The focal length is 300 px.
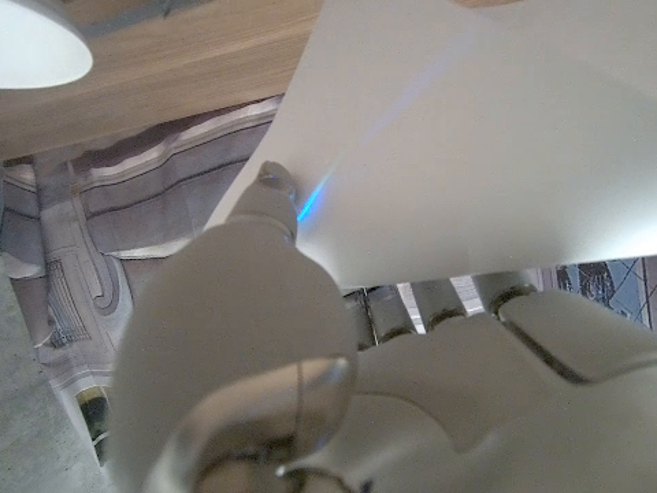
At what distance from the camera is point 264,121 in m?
0.57

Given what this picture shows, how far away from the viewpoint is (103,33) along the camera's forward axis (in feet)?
1.07

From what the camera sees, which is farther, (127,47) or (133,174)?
(133,174)

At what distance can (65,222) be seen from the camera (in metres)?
0.72

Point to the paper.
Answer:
[538, 151]

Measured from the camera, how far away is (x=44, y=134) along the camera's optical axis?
0.60 meters

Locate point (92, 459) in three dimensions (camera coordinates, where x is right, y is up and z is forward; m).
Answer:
(-0.612, -0.514, 0.840)

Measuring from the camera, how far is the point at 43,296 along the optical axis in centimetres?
74.4

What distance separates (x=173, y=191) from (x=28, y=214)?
34.4 cm

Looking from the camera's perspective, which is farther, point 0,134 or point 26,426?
point 26,426

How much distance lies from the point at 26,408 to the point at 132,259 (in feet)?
1.36

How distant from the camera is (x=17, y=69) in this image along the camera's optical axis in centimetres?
25.4

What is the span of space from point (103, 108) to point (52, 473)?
2.712 feet

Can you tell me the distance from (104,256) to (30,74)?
1.851 ft

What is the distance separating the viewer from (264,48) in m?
0.39

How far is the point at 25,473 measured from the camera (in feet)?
2.49

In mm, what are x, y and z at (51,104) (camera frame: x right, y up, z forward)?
(-382, 180, 465)
